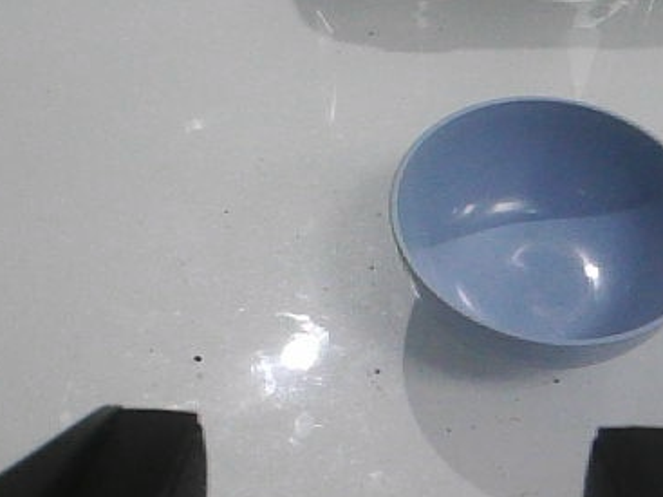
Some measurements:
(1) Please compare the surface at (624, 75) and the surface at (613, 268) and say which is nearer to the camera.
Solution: The surface at (613, 268) is nearer.
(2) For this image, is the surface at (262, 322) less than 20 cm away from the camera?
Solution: No
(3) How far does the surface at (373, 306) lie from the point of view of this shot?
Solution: 40.5 cm or so.
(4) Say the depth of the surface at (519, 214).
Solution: Around 42.8 cm.
